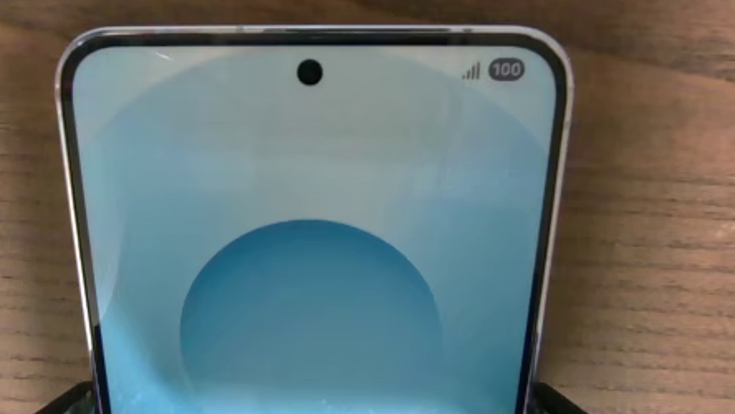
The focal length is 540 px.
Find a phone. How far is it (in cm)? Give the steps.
Pixel: (313, 168)
Edges: (80, 275), (547, 275)
Apparent size = 547 - 80 = 467 px
True size ≈ 6.8 cm
Distance from the camera = focal length * true size / apparent size = 540 * 6.8 / 467 = 7.9 cm
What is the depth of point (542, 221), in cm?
7.5
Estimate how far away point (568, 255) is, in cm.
8.7
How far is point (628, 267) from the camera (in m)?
0.088
